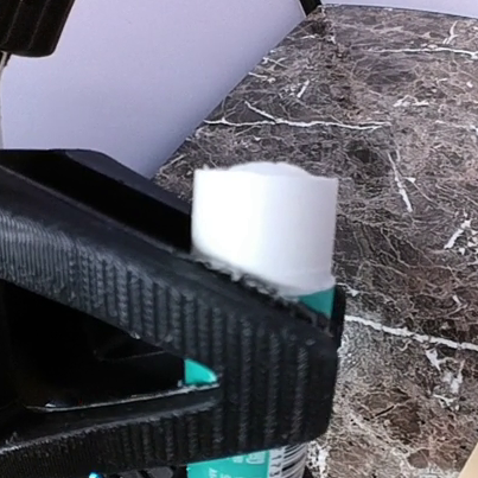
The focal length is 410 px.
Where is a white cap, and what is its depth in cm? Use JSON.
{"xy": [265, 216], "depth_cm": 5.2}
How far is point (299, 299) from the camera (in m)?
0.055
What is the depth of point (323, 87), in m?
0.521
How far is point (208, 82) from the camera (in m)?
0.612
